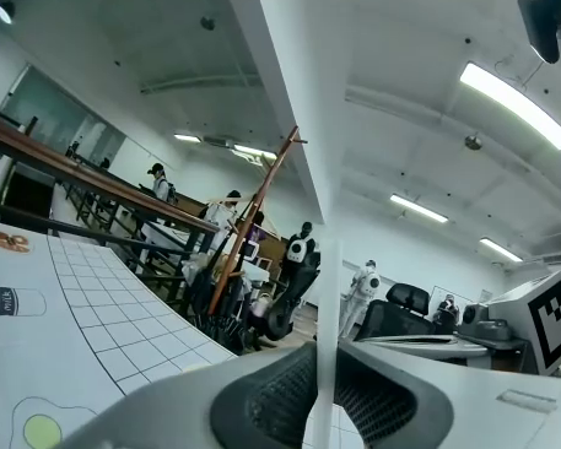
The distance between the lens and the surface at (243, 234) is 3 ft.
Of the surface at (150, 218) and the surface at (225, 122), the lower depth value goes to the surface at (150, 218).
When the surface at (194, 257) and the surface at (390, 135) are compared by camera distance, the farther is the surface at (390, 135).
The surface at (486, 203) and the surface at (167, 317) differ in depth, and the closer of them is the surface at (167, 317).
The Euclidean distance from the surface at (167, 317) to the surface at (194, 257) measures 2 ft.
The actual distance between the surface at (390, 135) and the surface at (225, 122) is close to 13 ft.
